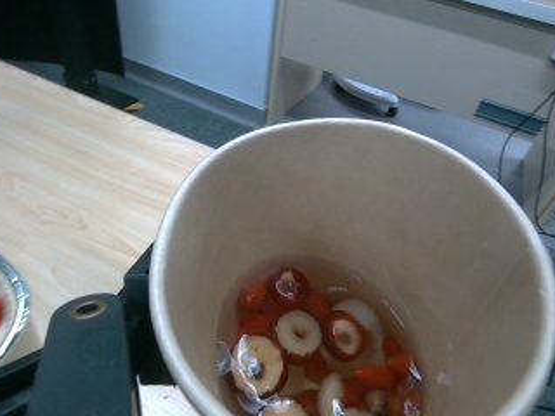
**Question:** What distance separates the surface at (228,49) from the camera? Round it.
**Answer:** 1.6 metres

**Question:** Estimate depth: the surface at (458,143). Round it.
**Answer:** 1.8 metres

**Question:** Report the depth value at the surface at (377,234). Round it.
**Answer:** 0.1 metres

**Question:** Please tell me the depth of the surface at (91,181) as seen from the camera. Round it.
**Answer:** 0.4 metres

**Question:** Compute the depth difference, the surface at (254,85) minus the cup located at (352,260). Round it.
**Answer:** 1.5 metres

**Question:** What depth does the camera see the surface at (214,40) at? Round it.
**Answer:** 1.6 metres

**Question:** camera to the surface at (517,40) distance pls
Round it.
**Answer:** 1.1 metres

